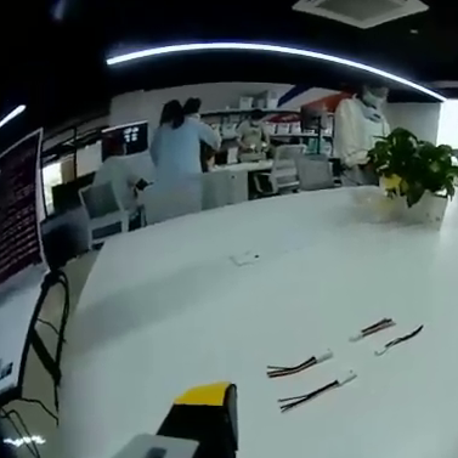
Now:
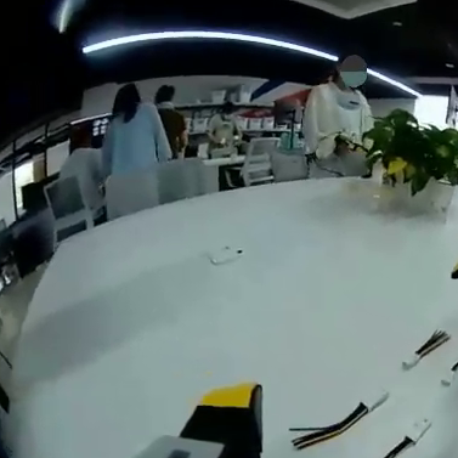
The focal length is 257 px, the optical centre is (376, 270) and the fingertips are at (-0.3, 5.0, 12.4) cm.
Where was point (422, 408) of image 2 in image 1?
[354, 366]
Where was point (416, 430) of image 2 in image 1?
[343, 377]
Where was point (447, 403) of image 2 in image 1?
[375, 366]
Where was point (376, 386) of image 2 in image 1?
[327, 349]
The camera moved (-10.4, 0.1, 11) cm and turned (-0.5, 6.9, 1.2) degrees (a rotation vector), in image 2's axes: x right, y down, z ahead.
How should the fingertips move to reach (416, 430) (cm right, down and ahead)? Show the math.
Same point in image 1: (343, 377)
Lens distortion: too large to triangulate
Estimated depth ~ 17.7 cm
Right of the camera ~ 3.2 cm
Down from the camera ~ 13.0 cm
Offset = (right, down, depth) - fingertips = (3.2, 13.0, 17.7) - (-0.3, 5.0, 12.4) = (3.5, 8.0, 5.3) cm
Between the fingers? no
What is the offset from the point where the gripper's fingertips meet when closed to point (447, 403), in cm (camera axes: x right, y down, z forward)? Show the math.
Same point in image 1: (375, 366)
Lens distortion: too large to triangulate
Estimated depth ~ 20.3 cm
Right of the camera ~ 6.5 cm
Down from the camera ~ 12.0 cm
Offset = (right, down, depth) - fingertips = (6.5, 12.0, 20.3) - (-0.3, 5.0, 12.4) = (6.8, 7.0, 7.9) cm
Between the fingers? no
